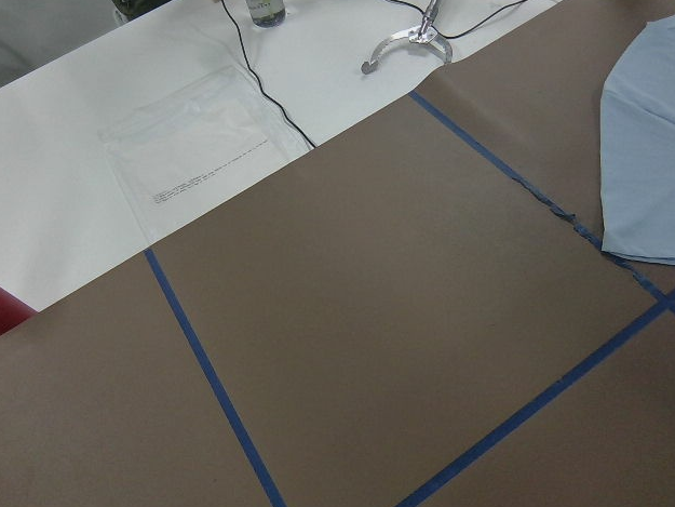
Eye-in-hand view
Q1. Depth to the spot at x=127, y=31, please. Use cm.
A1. Depth: 106.9 cm.

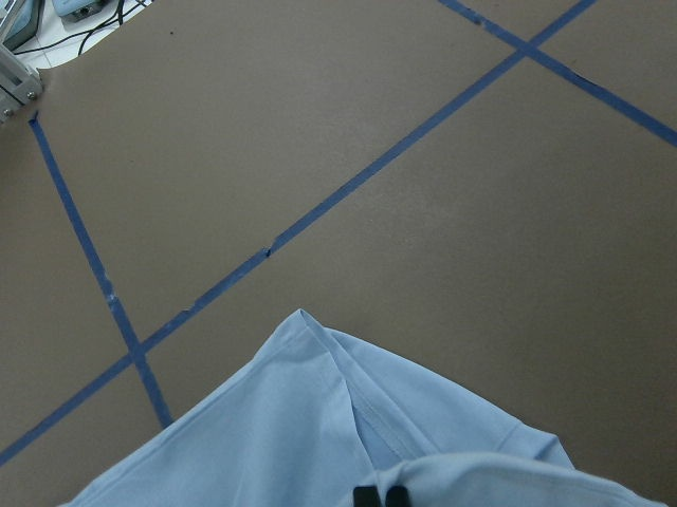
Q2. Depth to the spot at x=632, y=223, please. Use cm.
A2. Depth: 31.2 cm.

